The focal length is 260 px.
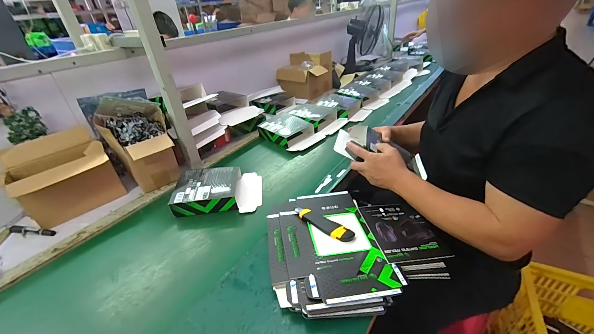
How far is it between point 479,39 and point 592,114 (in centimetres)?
27.0

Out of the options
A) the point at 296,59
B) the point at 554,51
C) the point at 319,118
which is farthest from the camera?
the point at 296,59

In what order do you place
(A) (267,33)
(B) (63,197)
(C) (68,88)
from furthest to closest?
(A) (267,33) > (C) (68,88) > (B) (63,197)

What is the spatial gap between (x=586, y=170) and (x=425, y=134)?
0.375 meters

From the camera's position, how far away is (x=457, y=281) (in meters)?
0.721

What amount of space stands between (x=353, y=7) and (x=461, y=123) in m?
2.278

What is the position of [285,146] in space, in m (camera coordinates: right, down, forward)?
(-0.047, -0.084, 1.068)

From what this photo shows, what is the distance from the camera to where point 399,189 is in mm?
656

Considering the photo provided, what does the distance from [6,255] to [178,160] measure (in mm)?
494

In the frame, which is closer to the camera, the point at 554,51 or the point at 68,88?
the point at 554,51

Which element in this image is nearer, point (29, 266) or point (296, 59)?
point (29, 266)

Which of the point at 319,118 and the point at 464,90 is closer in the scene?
the point at 464,90

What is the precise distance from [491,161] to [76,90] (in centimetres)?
119.4

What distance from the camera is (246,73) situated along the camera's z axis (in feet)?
7.248

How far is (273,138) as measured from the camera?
1108 millimetres

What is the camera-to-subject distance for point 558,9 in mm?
467

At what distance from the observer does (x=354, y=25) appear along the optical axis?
77.31 inches

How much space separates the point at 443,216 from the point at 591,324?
3.104ft

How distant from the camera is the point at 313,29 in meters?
2.208

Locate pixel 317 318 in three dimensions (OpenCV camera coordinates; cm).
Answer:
(3.8, 27.4, 47.6)

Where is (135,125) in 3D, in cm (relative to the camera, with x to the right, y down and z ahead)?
(-51.7, -13.3, 84.4)

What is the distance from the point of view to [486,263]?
27.67 inches

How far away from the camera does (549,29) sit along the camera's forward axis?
487 mm
